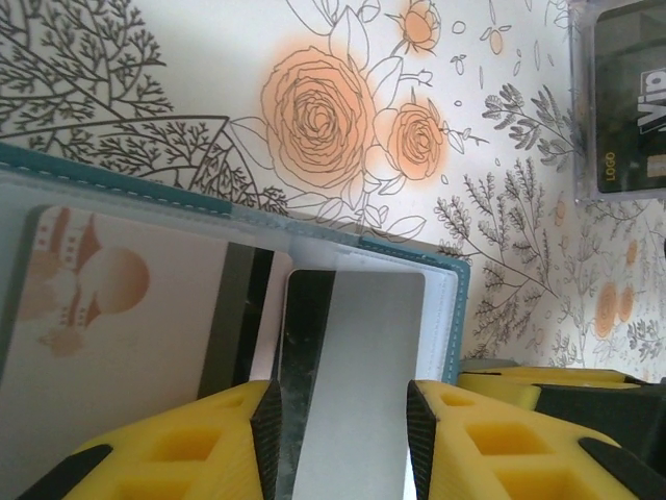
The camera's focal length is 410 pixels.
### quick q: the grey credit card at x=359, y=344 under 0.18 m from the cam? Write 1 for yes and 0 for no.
1

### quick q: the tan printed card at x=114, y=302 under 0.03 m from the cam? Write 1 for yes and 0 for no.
0

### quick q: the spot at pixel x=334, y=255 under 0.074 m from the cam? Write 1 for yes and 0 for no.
0

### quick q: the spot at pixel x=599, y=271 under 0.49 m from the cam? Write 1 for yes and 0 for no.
1

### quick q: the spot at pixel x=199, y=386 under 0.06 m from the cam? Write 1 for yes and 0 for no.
0

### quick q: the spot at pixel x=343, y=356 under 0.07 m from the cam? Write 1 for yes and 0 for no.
0

